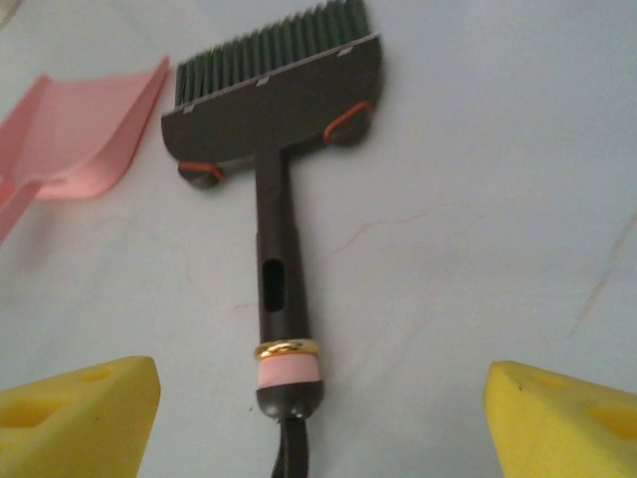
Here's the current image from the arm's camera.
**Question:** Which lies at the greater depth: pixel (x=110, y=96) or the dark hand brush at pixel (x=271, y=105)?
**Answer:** pixel (x=110, y=96)

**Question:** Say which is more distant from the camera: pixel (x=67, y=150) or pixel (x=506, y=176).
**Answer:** pixel (x=67, y=150)

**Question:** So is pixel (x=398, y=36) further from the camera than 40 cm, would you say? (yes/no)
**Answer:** no

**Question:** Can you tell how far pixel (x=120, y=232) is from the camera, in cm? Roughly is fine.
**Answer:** 26

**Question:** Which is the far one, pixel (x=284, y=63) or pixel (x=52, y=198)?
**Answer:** pixel (x=52, y=198)

